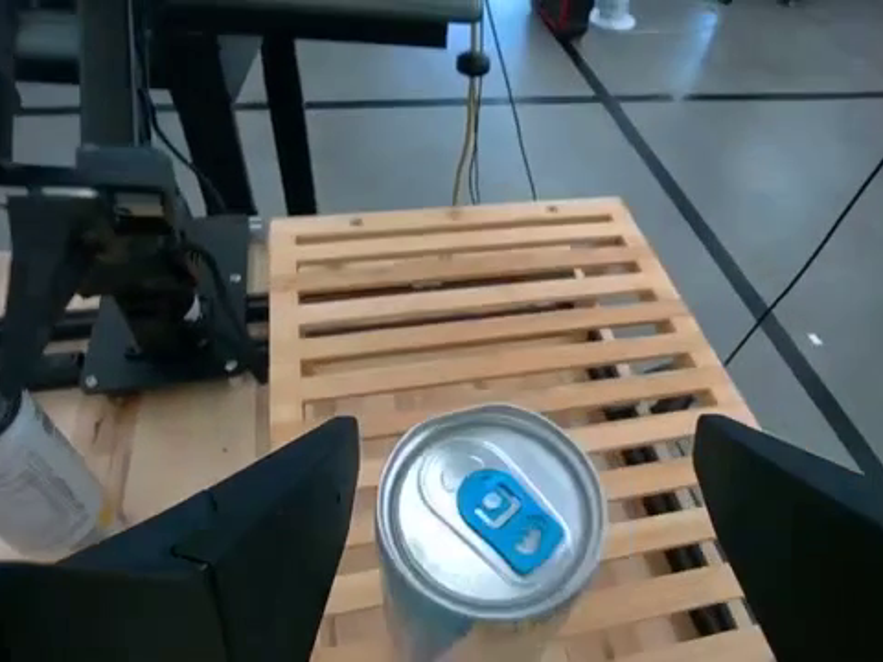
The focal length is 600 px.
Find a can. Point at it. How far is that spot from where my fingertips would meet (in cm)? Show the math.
Where the fingertips would meet: pixel (536, 434), depth ~ 10.9 cm
Can: pixel (492, 515), depth ~ 13.0 cm
Forward = object depth - fingertip depth = 13.0 - 10.9 = 2.1 cm
Right of the fingertips ~ -0.8 cm
Down from the fingertips ~ 2.2 cm
Straight-line distance = sqrt(forward**2 + right**2 + down**2) = sqrt(2.1**2 + (-0.8)**2 + 2.2**2) = 3.1 cm
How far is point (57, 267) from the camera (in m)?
0.235
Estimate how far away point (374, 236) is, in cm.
39.8
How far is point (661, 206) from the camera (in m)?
2.178
